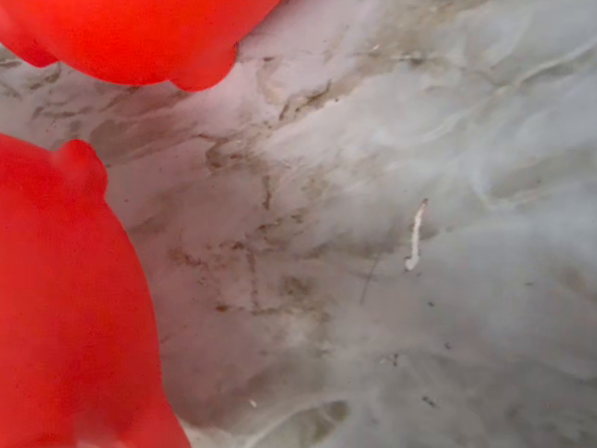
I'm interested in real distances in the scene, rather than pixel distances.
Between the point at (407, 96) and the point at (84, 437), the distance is 12.7 centimeters.
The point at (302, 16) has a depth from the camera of 17.7 centimeters.
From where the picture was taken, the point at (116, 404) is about 10.2 centimeters away.
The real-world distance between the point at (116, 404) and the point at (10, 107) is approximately 15.5 centimeters.
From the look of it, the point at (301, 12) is 17.8 centimeters from the camera.
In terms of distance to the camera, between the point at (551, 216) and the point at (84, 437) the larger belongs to the point at (551, 216).
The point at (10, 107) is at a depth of 19.8 centimeters.
